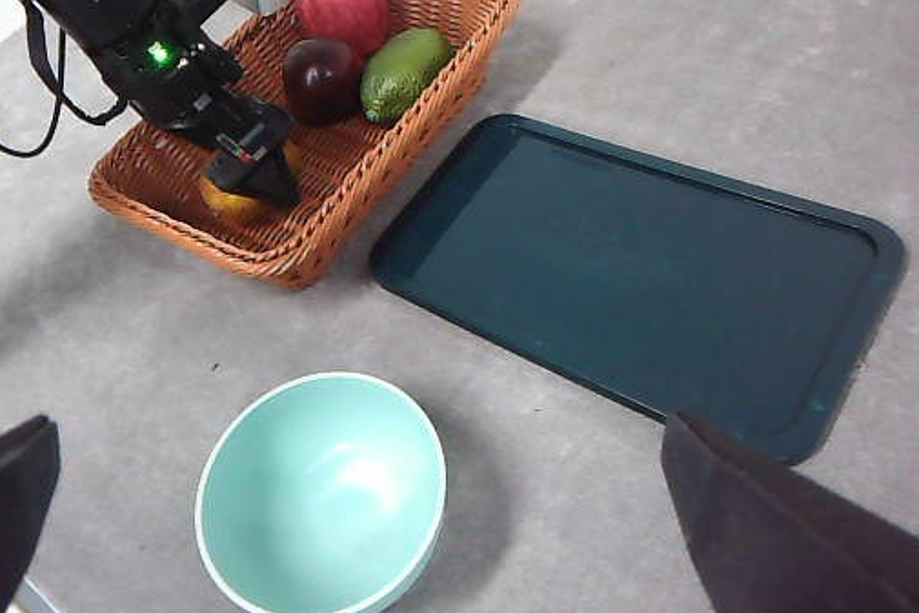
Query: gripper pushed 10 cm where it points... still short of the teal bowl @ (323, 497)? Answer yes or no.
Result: yes
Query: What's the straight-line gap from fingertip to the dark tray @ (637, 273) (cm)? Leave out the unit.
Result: 38.2
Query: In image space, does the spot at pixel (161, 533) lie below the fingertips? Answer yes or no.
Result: yes
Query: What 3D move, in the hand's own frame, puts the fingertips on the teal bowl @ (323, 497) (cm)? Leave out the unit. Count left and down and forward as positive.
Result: +2.0, +20.8, +24.9
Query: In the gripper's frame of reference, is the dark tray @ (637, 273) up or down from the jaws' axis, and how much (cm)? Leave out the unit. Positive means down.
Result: +11.5
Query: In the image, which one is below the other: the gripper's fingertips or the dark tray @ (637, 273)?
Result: the gripper's fingertips
